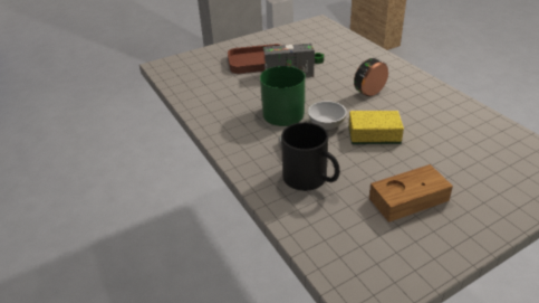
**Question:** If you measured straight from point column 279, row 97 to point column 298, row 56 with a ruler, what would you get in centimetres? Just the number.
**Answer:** 21

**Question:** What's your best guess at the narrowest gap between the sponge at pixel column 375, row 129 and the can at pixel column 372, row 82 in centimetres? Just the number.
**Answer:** 10

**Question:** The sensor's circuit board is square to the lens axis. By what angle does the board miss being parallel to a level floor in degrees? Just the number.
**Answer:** 52

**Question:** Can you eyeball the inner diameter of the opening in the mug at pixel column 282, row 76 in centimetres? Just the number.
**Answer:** 9

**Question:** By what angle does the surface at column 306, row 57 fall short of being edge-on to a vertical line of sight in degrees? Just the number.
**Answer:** 1

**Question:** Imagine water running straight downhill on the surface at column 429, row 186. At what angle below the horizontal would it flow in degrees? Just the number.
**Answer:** 1

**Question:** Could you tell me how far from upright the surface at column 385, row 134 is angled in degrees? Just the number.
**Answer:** 2

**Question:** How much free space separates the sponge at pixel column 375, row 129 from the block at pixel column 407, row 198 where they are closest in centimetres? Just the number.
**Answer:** 11

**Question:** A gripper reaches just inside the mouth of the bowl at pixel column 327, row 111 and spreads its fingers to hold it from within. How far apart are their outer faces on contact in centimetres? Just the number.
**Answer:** 8

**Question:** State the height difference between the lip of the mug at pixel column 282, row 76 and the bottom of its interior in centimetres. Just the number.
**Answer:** 9

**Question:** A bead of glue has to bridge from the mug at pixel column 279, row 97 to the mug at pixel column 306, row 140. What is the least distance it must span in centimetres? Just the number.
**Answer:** 12

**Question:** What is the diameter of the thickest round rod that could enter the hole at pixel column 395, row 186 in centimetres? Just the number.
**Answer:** 3

